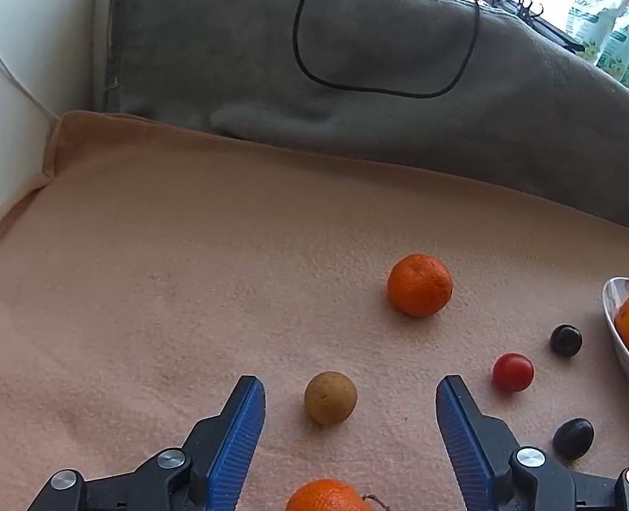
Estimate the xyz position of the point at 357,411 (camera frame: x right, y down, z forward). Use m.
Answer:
(0.020, 0.077, 0.179)

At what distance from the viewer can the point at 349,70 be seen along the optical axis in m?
0.310

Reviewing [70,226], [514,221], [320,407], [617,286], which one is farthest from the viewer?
[514,221]

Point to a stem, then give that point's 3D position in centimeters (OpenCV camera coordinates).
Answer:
(379, 501), at (2.5, 10.0, 13.2)

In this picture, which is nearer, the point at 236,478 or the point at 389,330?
the point at 236,478

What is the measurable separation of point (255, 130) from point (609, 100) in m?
0.381

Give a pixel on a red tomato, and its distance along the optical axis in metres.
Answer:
(512,372), 0.194 metres

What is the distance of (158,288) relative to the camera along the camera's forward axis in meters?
0.217

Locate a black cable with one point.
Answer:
(296,31)

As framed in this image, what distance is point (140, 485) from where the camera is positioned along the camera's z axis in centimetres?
6.5

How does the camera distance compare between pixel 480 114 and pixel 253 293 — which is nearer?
pixel 253 293

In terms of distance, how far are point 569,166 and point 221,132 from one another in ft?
1.246

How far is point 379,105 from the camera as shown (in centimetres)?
32.8

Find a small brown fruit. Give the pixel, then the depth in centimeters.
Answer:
(331, 398), 16.1 centimeters

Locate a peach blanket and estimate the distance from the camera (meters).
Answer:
(107, 276), 0.215 meters

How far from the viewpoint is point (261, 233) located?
0.894ft

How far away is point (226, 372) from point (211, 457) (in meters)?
0.109

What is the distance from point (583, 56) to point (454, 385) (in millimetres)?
608

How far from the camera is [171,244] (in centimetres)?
24.7

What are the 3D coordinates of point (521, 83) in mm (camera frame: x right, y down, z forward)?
(191, -169, 301)

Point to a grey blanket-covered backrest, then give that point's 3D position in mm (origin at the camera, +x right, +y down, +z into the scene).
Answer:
(358, 75), at (36, -160, 313)

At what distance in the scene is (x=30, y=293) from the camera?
19.1 centimetres

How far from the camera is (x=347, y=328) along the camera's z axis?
221mm
